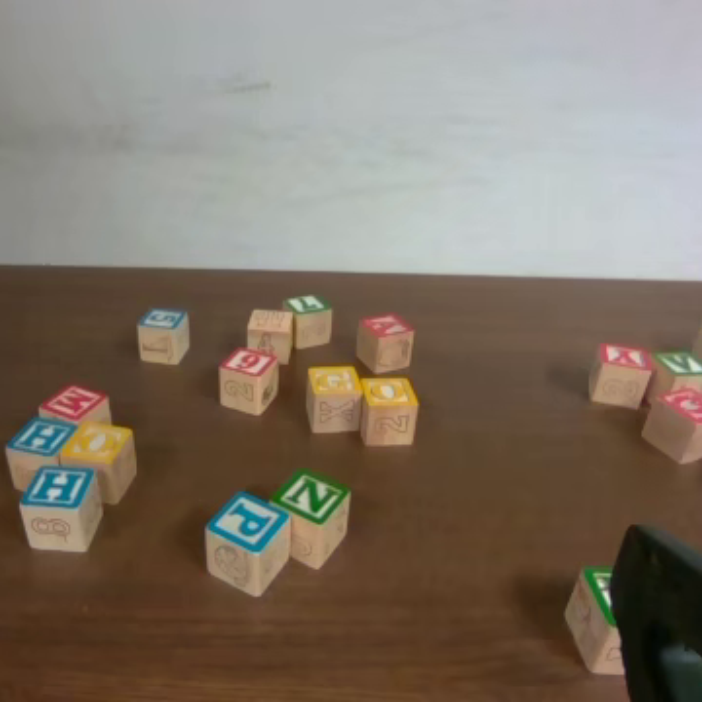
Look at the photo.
Query: From the tips of the fingers, how far is it to the N-and-P block at (311,496)? [inches]
Result: about 8.6in
Query: How much left-right adjustment before the fingers are lined up with the blue-faced cube at (250,527)? [inches]
Result: left by 0.2in
Query: How far past the fingertips, in the pointing direction, is the yellow-faced cube at (389,410)? [inches]
Result: about 10.0in
Query: How far apart sideways are the gripper tips and the yellow-faced cube at (389,410), and in what direction? [inches]
Result: right by 3.0in
